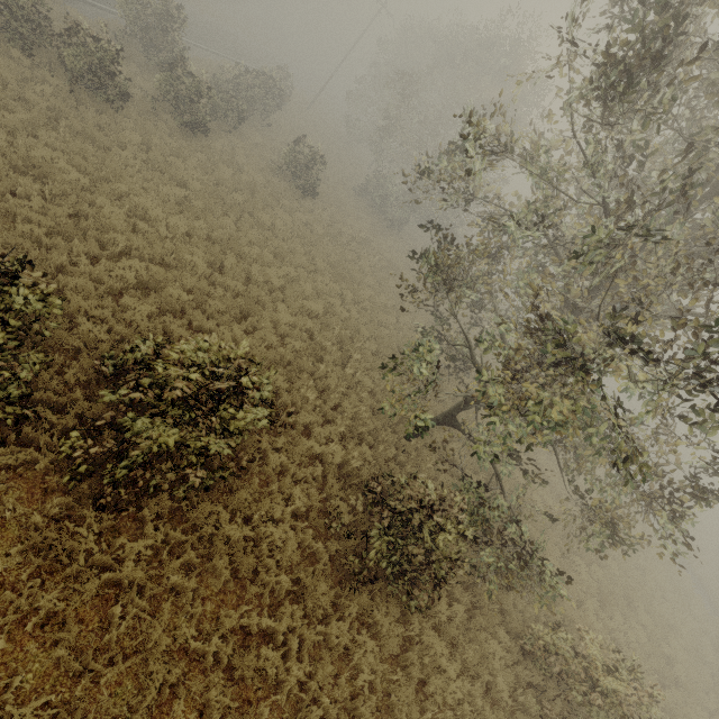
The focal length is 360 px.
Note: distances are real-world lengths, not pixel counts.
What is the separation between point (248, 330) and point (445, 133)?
28.9m

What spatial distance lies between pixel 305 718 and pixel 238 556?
2630 millimetres

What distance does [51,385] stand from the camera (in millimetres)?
6348

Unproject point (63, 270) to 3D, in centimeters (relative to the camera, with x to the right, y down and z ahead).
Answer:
(-670, -202, 814)

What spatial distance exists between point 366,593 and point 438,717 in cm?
290

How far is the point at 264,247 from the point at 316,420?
7.72 m

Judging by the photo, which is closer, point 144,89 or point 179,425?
point 179,425

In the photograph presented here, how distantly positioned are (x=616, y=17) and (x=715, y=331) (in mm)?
7015

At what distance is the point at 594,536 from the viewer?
865 centimetres

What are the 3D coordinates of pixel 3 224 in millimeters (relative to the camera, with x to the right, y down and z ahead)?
(-8005, -3048, 8094)

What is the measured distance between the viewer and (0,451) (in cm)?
539

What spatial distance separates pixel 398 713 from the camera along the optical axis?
21.6 feet

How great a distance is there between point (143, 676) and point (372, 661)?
13.4ft

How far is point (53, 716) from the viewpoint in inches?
171

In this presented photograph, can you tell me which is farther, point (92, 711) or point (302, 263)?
point (302, 263)

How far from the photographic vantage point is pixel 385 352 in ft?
49.0

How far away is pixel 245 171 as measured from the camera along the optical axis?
1777 centimetres

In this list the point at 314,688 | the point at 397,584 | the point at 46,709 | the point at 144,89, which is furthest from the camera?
the point at 144,89

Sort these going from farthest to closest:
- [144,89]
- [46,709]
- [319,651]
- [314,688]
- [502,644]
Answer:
[144,89] > [502,644] > [319,651] > [314,688] > [46,709]

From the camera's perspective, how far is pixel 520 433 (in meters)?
5.61

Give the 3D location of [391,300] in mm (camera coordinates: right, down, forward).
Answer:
(1709, -3148, 19188)

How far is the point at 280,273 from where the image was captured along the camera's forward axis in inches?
525

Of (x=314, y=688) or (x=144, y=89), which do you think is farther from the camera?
(x=144, y=89)
